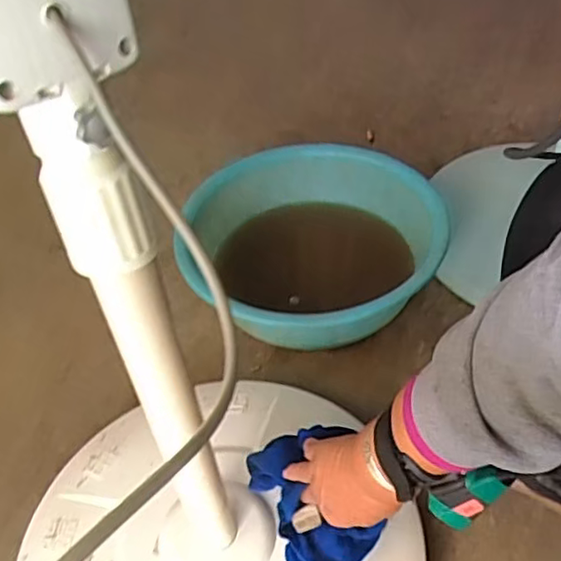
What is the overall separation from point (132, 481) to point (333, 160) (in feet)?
1.860

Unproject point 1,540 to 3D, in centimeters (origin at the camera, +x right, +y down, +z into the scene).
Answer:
(-32.4, 30.3, 73.2)

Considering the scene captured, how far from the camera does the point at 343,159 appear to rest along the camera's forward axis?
3.281 feet

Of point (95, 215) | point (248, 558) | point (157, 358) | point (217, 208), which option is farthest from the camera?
point (217, 208)

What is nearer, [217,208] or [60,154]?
[60,154]

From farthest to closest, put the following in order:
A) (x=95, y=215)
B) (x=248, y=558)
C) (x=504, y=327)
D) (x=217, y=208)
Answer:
(x=217, y=208) > (x=248, y=558) > (x=95, y=215) > (x=504, y=327)

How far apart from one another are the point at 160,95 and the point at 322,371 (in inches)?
28.99

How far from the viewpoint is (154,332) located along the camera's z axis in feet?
1.384

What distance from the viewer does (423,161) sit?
1.205 meters

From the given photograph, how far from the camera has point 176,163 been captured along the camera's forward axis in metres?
1.341

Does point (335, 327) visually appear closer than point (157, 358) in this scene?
No

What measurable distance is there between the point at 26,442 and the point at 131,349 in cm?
48.9

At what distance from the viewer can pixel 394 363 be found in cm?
87.1

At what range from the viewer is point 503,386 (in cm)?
33.7

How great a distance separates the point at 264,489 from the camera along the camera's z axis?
2.152ft

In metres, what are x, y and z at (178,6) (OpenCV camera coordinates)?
(-0.237, -0.638, 1.518)

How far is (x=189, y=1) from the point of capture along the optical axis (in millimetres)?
1506

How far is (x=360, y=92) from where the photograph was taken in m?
1.447

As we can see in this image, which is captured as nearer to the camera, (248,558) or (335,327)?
(248,558)

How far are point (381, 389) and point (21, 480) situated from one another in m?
0.473

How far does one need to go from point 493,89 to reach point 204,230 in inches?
27.73

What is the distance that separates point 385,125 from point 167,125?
0.445m

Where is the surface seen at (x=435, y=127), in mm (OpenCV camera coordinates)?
(301, -295, 1222)
